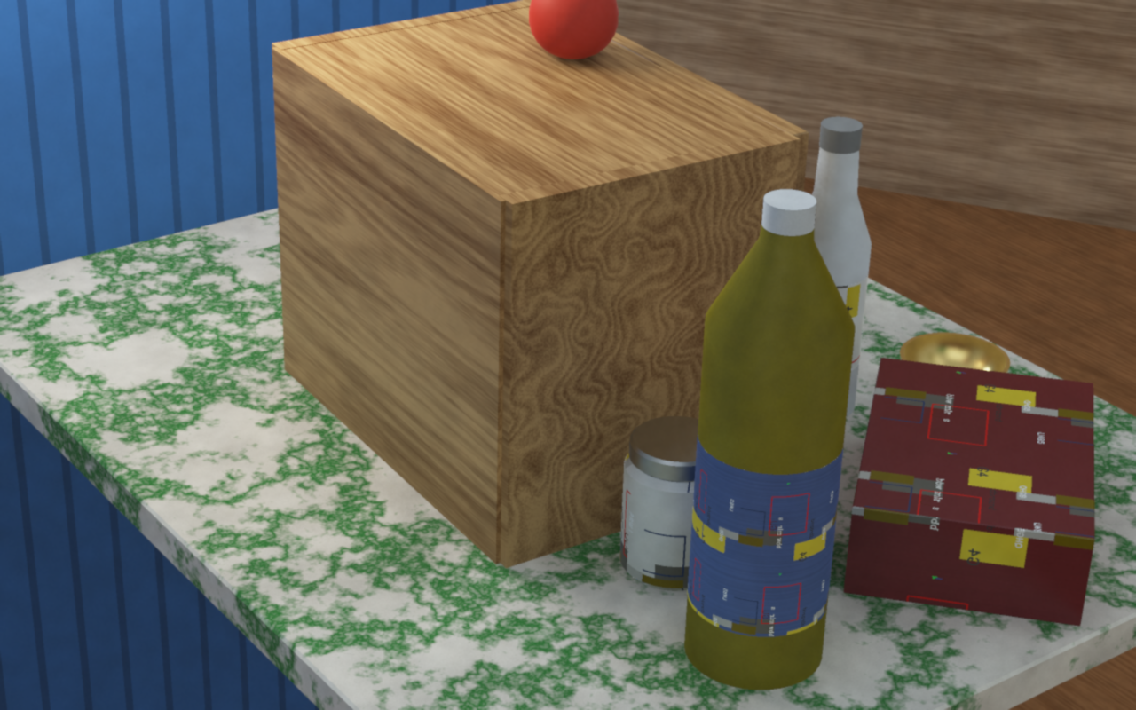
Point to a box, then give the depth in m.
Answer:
(975, 493), 1.394 m

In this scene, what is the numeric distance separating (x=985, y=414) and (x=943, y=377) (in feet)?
0.192

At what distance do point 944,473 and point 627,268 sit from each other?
25.7cm

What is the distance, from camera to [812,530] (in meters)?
1.263

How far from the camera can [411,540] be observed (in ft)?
4.752

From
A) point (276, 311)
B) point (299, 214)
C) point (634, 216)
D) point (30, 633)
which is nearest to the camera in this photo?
point (634, 216)

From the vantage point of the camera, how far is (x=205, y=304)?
5.784 ft

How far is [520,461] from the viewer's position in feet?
4.557

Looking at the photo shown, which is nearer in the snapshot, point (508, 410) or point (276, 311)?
point (508, 410)

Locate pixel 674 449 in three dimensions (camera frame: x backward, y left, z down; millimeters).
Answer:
(-1370, -69, 61)

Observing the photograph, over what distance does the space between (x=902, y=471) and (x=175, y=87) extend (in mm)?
766

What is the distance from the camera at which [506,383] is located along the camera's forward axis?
4.462 ft

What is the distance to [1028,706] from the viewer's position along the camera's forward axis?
2.562 meters

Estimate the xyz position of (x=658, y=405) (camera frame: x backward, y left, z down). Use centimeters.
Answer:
(-143.7, -6.1, 3.4)

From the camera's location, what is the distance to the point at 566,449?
1.408m

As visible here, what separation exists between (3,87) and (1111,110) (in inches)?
98.18

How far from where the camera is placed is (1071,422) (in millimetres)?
1483

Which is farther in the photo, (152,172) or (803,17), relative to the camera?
(803,17)
